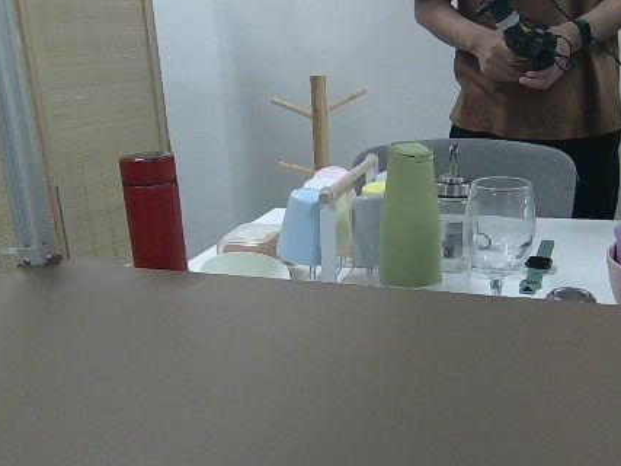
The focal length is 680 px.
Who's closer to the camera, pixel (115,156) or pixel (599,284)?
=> Pixel (599,284).
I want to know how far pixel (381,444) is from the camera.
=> 0.42m.
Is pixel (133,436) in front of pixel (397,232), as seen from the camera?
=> Yes.
